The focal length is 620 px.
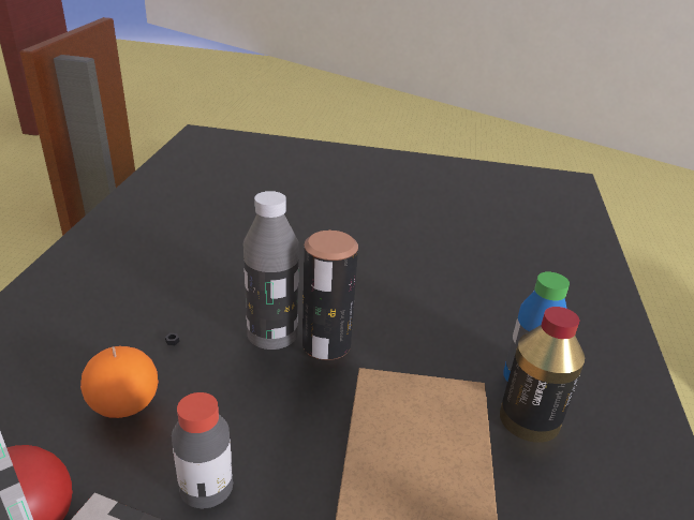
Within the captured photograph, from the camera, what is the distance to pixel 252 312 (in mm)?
654

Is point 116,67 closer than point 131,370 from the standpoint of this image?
No

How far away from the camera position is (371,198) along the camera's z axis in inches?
39.07

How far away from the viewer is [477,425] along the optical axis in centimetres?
55.2

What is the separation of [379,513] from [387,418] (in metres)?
0.099

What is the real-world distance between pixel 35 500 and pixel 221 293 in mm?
350

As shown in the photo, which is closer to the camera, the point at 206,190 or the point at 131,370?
the point at 131,370

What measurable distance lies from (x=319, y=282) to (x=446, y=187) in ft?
1.646

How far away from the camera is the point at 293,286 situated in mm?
645

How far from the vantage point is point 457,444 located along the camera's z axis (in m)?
0.532

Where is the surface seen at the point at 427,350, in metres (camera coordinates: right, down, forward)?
(0.089, 0.100, 0.686)

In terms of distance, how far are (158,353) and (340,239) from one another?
0.756ft

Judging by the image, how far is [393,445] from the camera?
528 millimetres

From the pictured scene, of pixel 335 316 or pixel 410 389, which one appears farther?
pixel 335 316

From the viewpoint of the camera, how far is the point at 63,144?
2.209 metres

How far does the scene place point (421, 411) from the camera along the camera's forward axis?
1.849 feet

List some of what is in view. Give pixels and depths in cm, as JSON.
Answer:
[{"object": "can", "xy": [328, 294], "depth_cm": 61.1}, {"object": "box", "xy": [418, 488], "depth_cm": 49.1}, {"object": "bottle", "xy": [271, 275], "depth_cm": 62.1}]

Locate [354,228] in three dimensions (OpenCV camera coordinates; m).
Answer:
(0.011, -0.045, 0.907)
